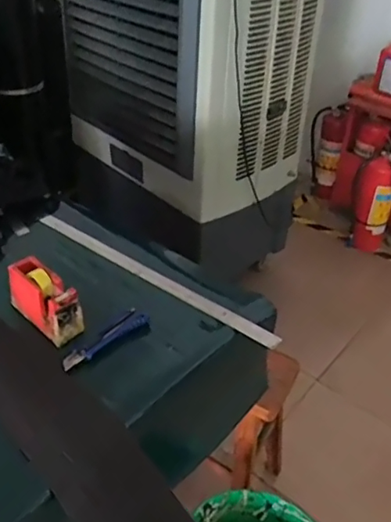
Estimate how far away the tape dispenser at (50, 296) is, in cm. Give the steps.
Endpoints: (9, 265), (82, 333)
Actual size: about 15.4 cm
Apparent size = sqrt((82 - 9)^2 + (333 - 265)^2) = 100 px
Focal length: about 550 px
Depth = focal length * actual size / apparent size = 550 * 15.4 / 100 = 84.7 cm
